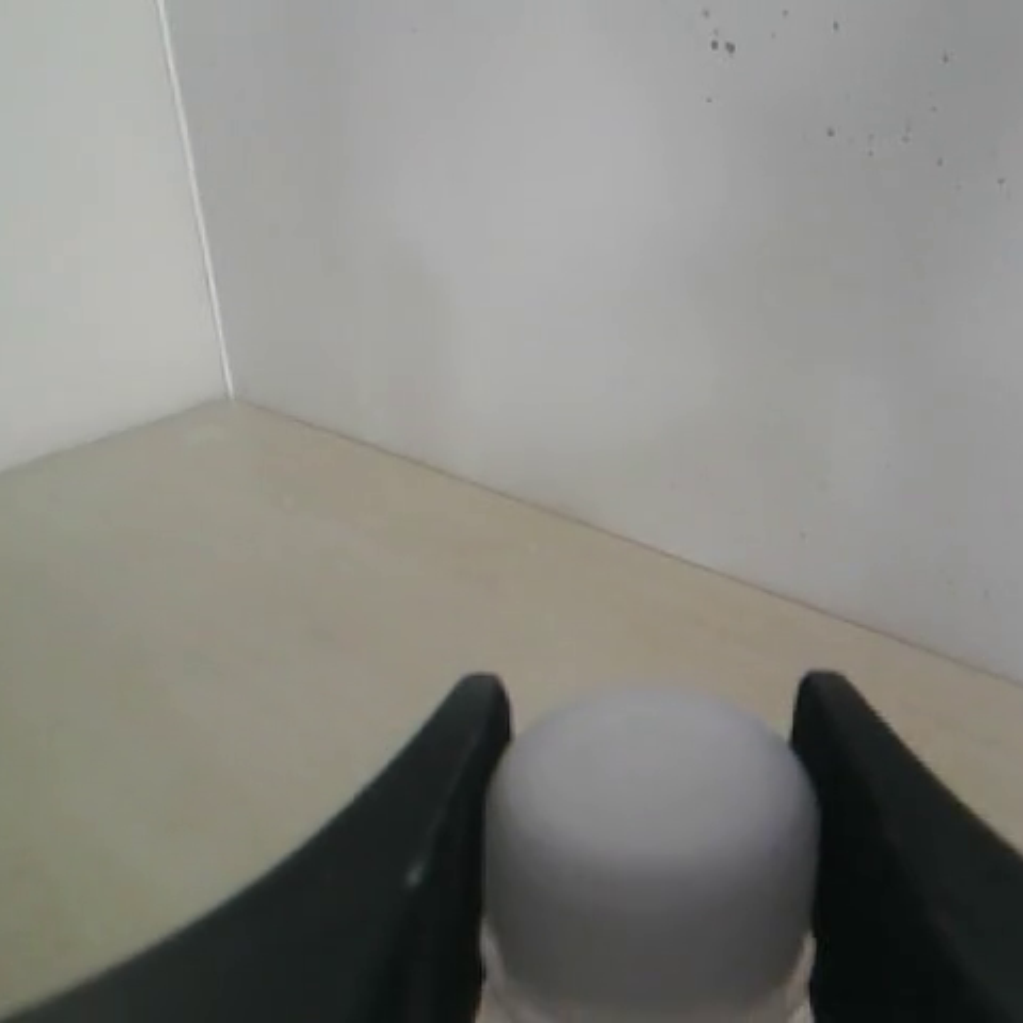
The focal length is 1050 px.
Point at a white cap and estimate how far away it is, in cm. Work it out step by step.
Position in the image: (653, 815)
Opposite edges: (486, 853), (815, 853)
Span in the image = 815 - 486 = 329 px
Real span ≈ 3.1 cm
Depth = focal length * real span / span in the image = 1050 * 3.1 / 329 = 9.9 cm
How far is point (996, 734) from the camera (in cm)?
55.2
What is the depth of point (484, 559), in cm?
71.7
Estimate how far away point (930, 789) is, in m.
0.093
